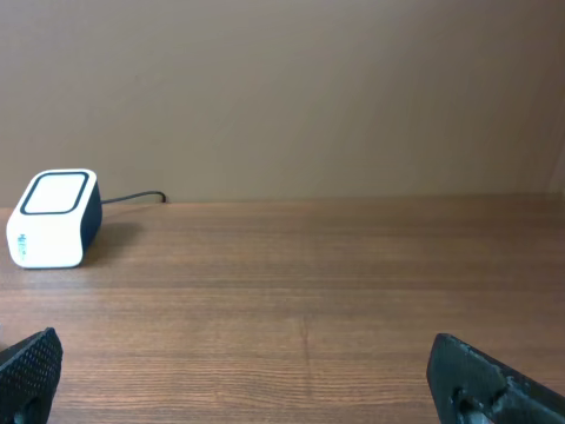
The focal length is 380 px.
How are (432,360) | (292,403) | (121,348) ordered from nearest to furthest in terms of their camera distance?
(432,360) → (292,403) → (121,348)

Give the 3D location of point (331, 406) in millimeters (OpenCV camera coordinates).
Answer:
(36, 146, 290)

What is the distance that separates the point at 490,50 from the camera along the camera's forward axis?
572 millimetres

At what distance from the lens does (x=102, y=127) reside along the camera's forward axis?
561 millimetres

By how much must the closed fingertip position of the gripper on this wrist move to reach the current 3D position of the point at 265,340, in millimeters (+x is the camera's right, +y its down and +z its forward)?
(-7, 83, 253)

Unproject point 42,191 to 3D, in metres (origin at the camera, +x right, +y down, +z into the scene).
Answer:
(-0.309, -0.026, 0.462)

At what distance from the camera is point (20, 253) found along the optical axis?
42.7 centimetres

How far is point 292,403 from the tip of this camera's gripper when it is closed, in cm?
22.6

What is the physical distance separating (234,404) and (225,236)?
0.266 m

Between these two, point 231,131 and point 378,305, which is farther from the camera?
point 231,131

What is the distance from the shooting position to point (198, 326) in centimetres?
36.0

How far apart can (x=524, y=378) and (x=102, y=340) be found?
1.148 feet

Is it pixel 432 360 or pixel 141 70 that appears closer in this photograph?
pixel 432 360

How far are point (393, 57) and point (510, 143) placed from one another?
24.2 cm

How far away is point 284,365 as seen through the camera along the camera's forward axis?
1.061 feet

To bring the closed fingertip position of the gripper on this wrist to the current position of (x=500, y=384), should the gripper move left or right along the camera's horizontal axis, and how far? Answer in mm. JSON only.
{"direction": "right", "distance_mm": 49}

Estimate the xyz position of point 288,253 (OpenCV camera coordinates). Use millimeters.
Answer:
(7, 53, 486)

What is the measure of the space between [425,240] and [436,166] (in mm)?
175

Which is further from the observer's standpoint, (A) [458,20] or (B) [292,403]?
(A) [458,20]

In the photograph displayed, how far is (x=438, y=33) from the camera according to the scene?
1.818 feet

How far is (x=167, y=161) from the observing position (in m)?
0.595

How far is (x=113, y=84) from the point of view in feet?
1.756

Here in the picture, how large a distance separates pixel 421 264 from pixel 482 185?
27.6 cm

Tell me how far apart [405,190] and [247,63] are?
1.081ft

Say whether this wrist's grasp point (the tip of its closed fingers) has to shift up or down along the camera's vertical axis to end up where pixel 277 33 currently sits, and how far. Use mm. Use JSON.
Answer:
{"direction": "up", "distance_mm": 283}

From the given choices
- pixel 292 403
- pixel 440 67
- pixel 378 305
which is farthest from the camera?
pixel 440 67

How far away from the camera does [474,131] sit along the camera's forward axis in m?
0.623
